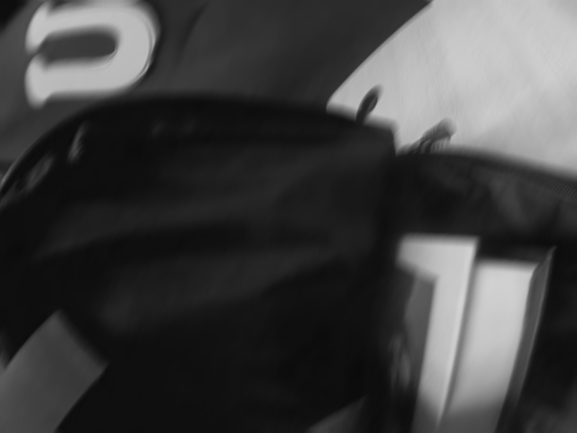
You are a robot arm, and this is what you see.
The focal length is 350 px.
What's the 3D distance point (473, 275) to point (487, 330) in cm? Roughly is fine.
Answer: about 2cm
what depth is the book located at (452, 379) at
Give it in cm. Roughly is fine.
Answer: about 7cm
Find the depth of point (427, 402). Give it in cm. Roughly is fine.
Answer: about 9cm
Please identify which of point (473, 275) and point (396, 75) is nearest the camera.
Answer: point (473, 275)
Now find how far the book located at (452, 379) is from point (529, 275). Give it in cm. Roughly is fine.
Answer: about 4cm
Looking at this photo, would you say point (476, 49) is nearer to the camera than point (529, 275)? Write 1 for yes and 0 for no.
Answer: 0
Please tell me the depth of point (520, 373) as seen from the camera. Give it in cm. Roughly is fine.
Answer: about 7cm
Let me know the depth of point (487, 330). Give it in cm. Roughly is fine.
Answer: about 7cm
